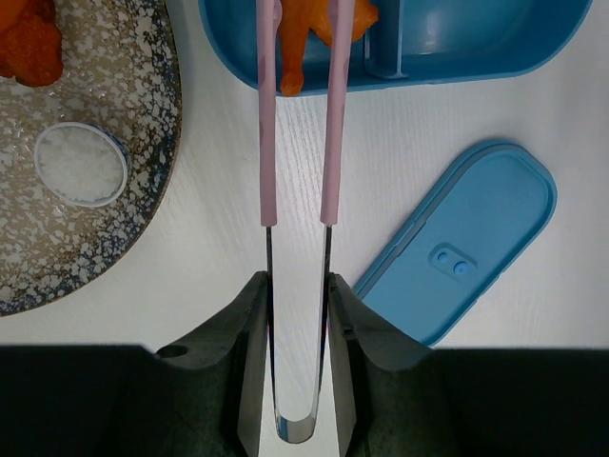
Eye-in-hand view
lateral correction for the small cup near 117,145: left: 3.5 in
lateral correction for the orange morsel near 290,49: left: 0.2 in
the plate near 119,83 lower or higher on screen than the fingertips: higher
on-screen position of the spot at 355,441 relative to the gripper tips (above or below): below
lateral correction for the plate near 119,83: left: 3.6 in
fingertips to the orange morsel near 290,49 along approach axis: 3.3 in
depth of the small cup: 7.0 in
